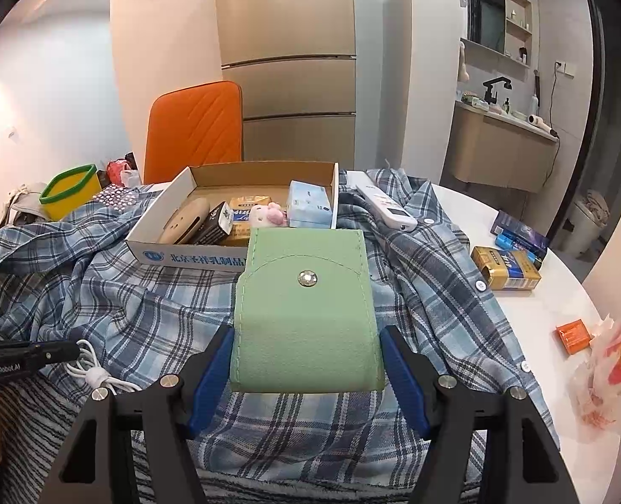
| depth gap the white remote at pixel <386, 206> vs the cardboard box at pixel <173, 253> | 45 mm. |
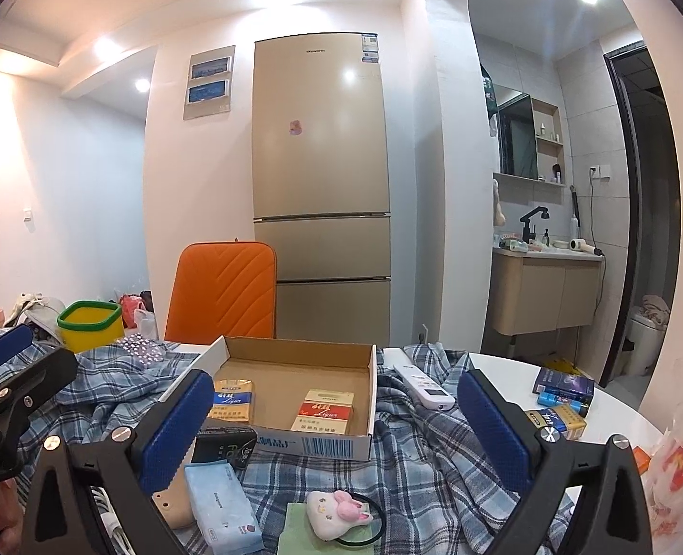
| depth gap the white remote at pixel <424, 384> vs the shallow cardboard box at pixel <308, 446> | 91 mm. |
